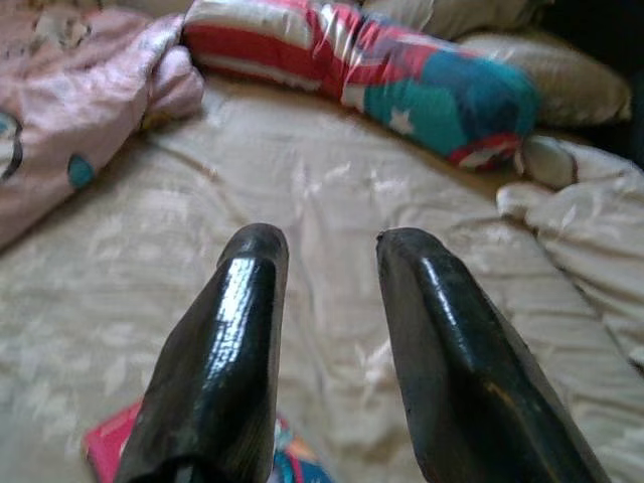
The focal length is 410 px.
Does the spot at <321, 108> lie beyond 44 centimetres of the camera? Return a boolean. true
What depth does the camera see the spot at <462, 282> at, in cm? 6.9
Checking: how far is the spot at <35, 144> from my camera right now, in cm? 54.2
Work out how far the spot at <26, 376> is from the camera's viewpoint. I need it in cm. 38.9
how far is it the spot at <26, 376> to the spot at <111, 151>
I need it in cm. 37.0
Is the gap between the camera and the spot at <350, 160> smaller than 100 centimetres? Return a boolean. true
